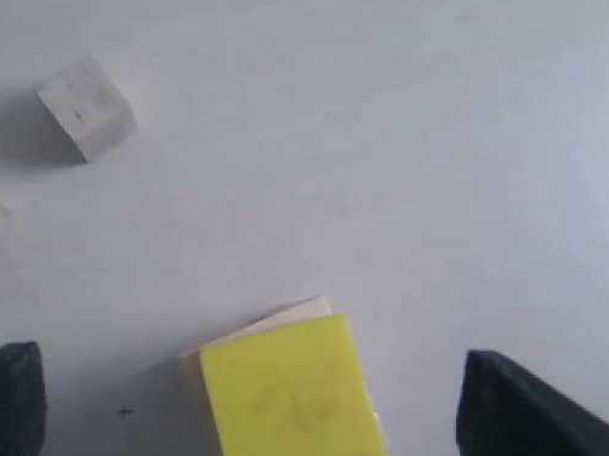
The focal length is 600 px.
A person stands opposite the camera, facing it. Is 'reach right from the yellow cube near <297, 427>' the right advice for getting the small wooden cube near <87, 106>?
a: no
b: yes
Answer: b
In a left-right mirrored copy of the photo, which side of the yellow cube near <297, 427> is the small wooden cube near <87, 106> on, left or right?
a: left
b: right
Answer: b
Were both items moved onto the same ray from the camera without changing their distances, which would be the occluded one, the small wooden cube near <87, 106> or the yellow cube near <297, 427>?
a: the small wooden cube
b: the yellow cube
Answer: a
